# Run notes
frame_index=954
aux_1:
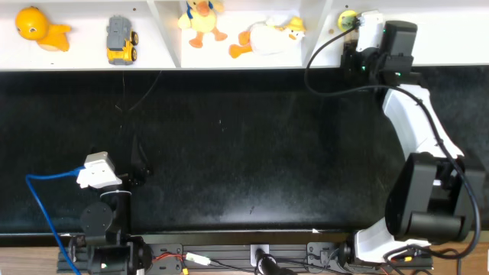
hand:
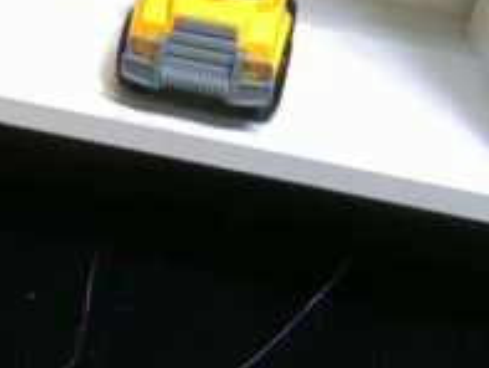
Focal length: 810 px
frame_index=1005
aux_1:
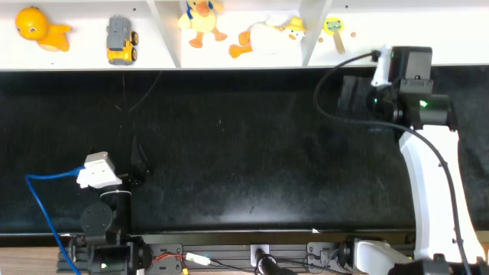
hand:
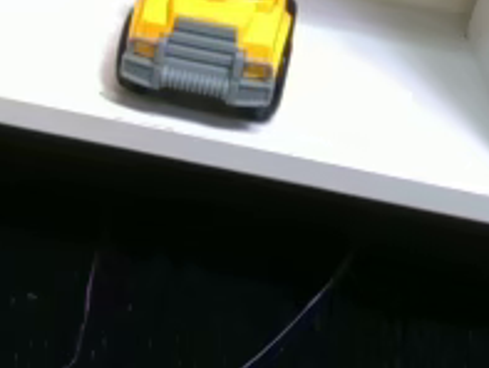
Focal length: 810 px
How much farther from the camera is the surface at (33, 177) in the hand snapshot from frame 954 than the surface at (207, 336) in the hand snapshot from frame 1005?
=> 7.5 cm
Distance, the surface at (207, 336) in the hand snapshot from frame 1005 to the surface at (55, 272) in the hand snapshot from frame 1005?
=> about 7.6 cm
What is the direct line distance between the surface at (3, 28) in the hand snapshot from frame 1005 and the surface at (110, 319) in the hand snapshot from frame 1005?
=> about 13.5 cm
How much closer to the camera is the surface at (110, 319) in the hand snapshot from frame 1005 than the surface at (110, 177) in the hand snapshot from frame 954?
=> 9.5 cm
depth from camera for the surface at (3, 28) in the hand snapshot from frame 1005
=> about 34.1 cm
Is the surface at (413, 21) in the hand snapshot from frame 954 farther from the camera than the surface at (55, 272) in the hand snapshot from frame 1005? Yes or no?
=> yes
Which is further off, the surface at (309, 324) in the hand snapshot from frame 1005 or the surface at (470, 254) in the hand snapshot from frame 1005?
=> the surface at (470, 254) in the hand snapshot from frame 1005
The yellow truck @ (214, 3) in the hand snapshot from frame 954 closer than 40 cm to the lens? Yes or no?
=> yes
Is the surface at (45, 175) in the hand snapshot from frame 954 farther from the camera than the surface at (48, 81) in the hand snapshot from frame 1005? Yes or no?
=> yes
